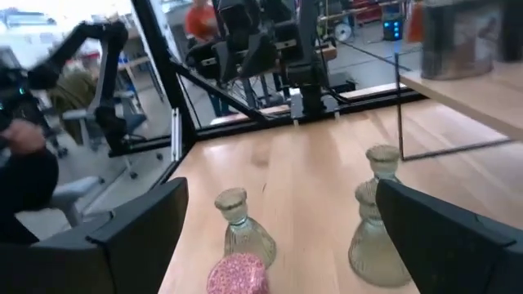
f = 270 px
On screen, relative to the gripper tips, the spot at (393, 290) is lower.
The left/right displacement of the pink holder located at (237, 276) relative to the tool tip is 34mm left.
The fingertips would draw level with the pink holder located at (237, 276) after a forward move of 109mm.
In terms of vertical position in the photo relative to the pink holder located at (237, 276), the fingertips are further up.
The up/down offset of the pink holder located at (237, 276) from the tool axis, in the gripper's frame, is 162mm down.
